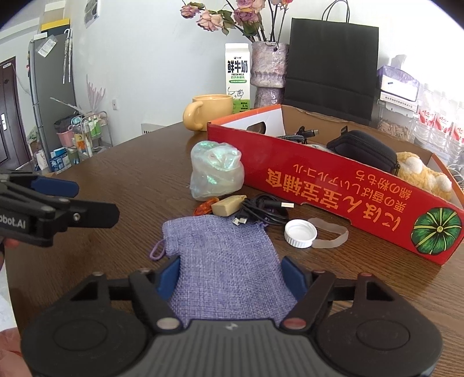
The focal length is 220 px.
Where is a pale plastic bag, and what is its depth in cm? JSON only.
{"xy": [218, 174], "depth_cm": 20.6}
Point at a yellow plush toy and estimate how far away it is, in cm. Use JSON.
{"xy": [413, 172], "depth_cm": 17.4}
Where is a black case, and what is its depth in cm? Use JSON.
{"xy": [355, 144], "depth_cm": 19.3}
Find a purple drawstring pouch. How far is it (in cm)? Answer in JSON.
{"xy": [229, 274], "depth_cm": 15.3}
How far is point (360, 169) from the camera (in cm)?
16.9
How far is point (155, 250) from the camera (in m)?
0.180
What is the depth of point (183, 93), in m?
0.904
